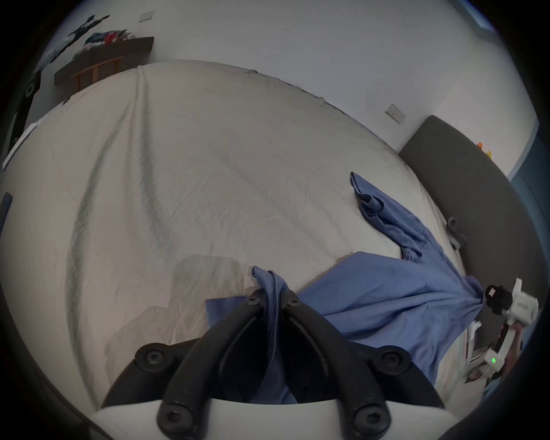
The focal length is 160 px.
farther one between the surface at [235, 131] and the surface at [326, 94]: The surface at [326, 94].
which farther the surface at [247, 234] vs the surface at [277, 185]: The surface at [277, 185].
the surface at [355, 157] depth from viewpoint: 36.6 cm.
farther item, the surface at [159, 190] vs the surface at [208, 131]: The surface at [208, 131].
